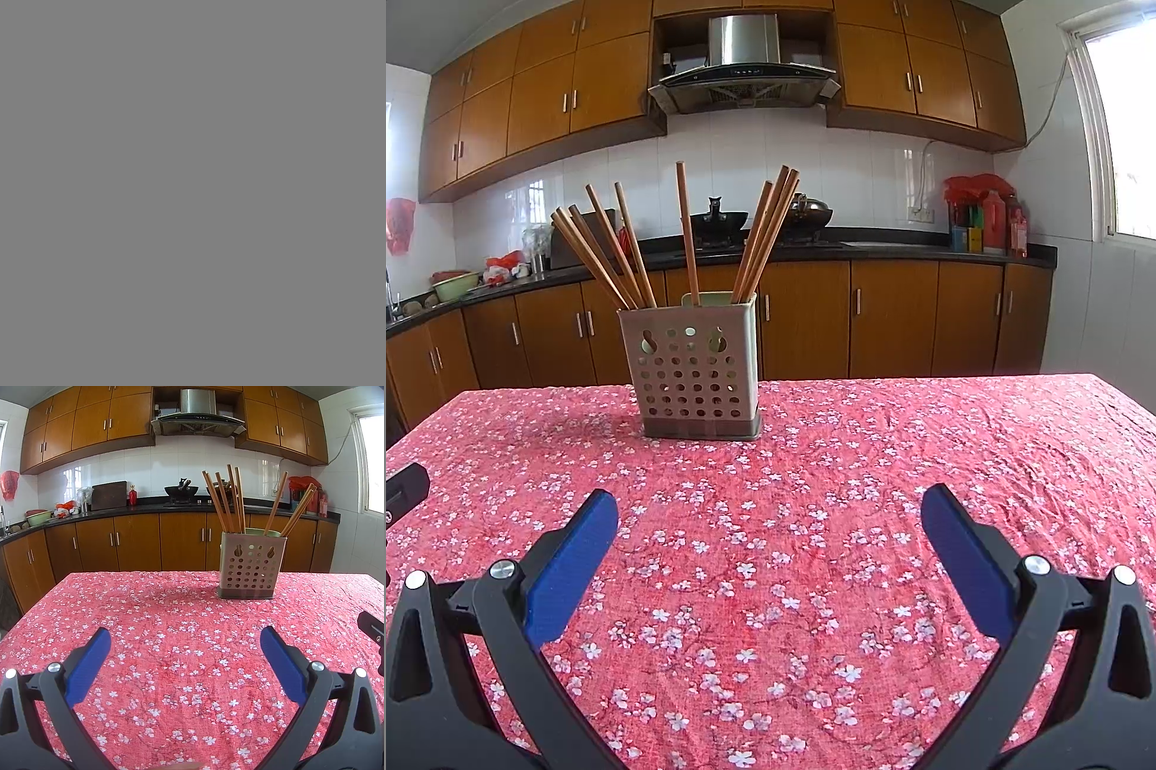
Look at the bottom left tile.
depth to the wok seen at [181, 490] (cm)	144
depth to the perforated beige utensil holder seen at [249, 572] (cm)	36
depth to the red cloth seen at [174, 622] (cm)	32
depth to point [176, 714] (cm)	16
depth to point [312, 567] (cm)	169
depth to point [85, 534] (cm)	135
